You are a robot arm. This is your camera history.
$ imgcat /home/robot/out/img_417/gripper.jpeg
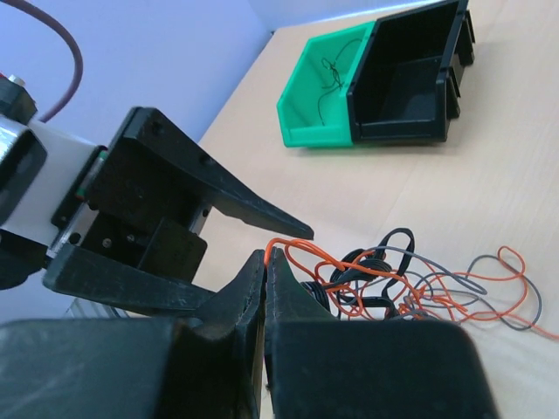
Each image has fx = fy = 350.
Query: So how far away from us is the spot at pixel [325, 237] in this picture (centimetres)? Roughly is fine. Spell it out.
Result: forty-five centimetres
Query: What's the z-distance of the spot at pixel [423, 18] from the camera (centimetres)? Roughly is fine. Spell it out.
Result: forty-four centimetres
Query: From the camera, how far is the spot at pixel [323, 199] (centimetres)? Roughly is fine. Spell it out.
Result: forty-eight centimetres
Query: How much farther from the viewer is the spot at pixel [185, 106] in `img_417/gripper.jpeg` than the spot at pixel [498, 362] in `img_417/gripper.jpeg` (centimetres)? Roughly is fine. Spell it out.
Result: forty-nine centimetres
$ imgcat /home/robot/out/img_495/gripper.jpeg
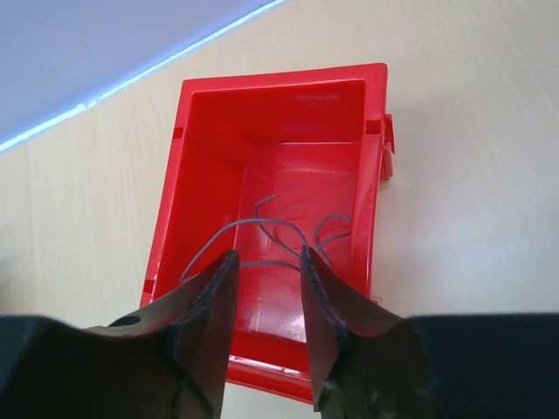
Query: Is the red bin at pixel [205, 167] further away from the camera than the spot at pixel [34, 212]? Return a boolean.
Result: false
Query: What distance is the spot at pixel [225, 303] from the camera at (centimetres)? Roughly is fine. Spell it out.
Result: twelve centimetres
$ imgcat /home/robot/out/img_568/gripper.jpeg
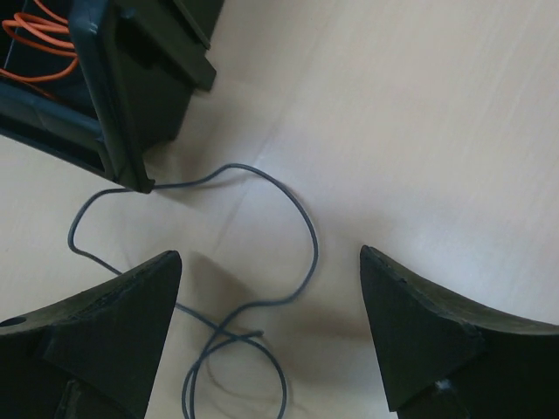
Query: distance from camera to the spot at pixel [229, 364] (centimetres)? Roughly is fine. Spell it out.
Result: sixteen centimetres
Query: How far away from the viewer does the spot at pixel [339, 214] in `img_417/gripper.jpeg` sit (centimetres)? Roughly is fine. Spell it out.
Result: forty-six centimetres
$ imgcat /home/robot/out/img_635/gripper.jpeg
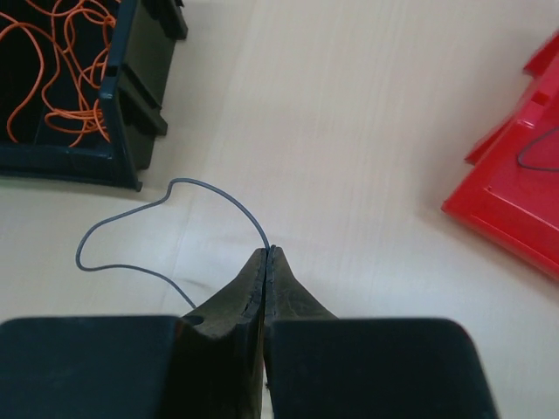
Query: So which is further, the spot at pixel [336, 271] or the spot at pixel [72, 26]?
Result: the spot at pixel [72, 26]
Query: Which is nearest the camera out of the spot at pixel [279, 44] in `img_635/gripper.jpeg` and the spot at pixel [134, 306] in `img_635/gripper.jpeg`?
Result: the spot at pixel [134, 306] in `img_635/gripper.jpeg`
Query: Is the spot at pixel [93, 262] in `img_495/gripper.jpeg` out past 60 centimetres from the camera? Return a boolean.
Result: false
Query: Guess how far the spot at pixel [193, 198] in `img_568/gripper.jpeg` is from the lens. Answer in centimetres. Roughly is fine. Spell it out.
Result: sixteen centimetres
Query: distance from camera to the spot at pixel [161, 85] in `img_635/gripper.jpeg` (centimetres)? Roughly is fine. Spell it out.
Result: twenty-seven centimetres
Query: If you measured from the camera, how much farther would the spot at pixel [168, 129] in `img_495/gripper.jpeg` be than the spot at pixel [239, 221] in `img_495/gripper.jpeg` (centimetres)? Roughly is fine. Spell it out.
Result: five centimetres
